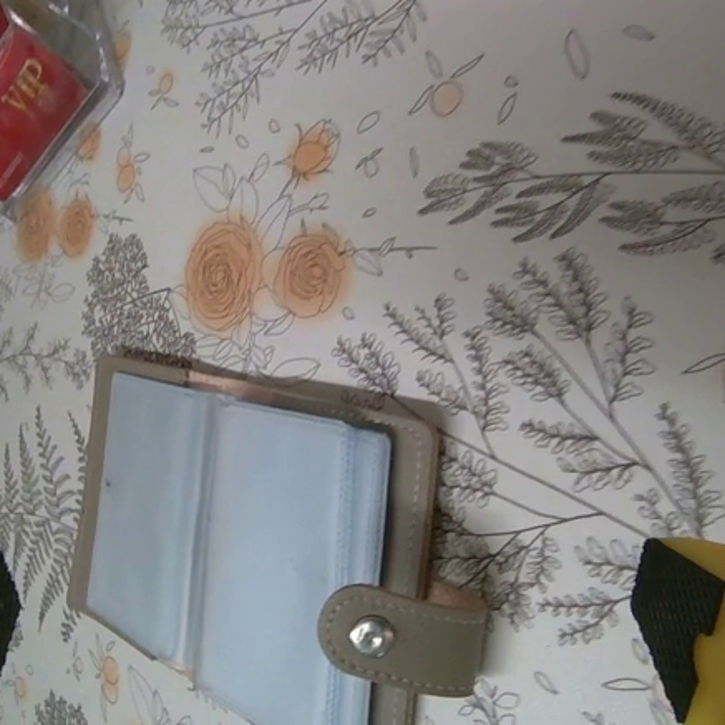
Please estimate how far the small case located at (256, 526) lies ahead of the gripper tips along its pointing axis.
About 8.6 centimeters.
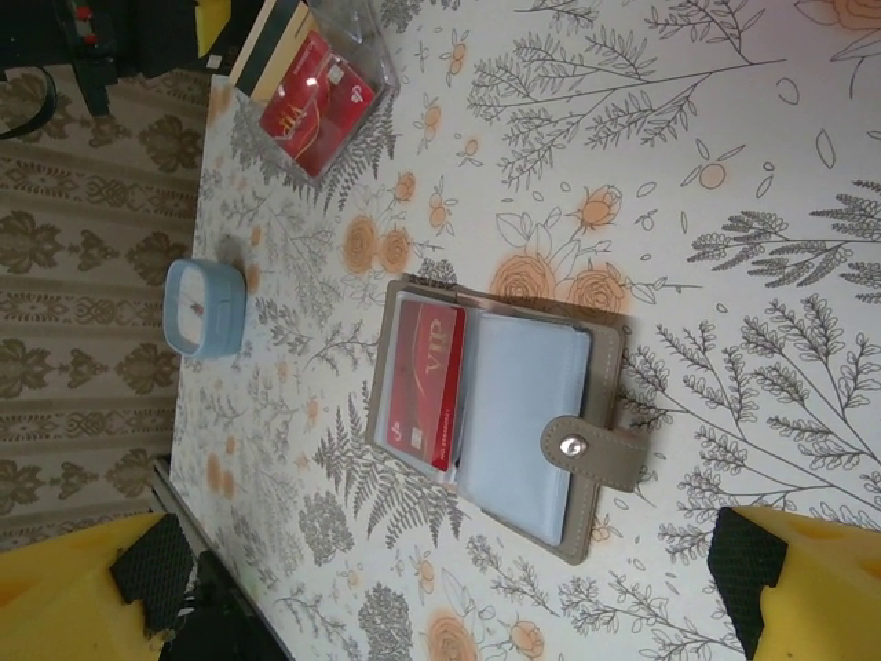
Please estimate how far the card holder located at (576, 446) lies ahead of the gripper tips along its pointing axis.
About 9.6 centimeters.
